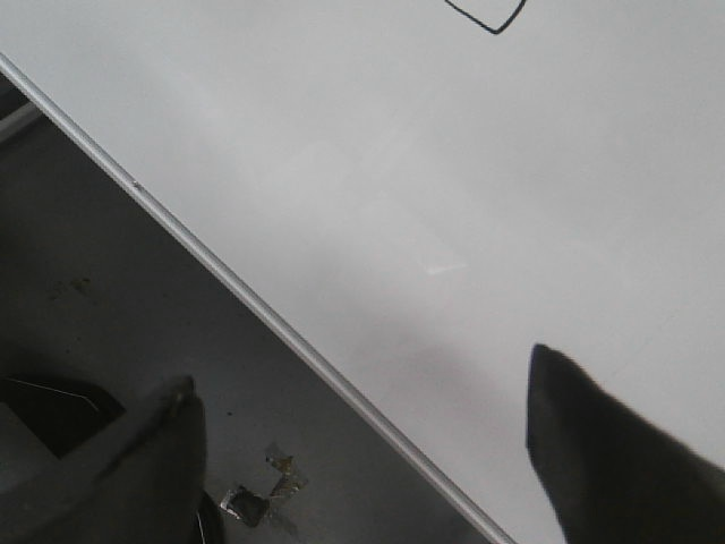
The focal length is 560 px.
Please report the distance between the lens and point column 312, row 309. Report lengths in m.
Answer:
0.427
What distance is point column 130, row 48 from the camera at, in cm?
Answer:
41.6
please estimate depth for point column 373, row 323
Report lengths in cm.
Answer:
40.1
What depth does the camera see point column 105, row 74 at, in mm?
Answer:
439
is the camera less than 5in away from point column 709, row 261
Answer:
no
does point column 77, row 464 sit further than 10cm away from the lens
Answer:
no
